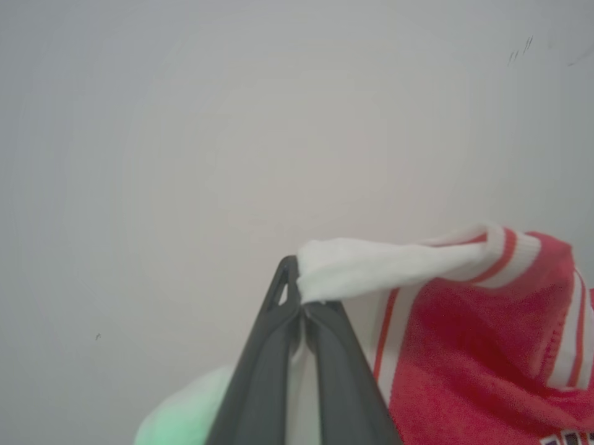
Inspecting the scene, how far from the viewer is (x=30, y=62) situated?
0.247 meters

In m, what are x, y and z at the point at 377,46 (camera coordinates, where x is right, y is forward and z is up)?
(0.071, 0.259, 0.155)

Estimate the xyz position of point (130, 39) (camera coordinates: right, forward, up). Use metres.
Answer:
(-0.140, 0.249, 0.154)

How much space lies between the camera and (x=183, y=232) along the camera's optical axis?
10.58 inches

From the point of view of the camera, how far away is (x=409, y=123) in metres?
0.269

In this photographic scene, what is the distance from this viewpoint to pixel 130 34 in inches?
9.79

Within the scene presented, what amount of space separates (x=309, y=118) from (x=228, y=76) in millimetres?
77

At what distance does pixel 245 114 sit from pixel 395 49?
14.4cm

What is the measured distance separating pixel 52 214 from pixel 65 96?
0.101 meters

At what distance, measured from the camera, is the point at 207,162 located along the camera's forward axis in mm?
263

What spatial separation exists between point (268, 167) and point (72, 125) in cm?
16.8

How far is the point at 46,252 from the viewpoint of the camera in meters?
0.261

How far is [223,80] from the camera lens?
25.5 cm

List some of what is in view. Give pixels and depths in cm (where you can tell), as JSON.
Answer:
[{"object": "bunched white sleeve panel", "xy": [370, 266]}, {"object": "garment", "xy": [487, 358]}, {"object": "pale wall", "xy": [96, 154], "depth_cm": 25.7}]

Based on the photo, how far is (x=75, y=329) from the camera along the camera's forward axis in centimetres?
26.9
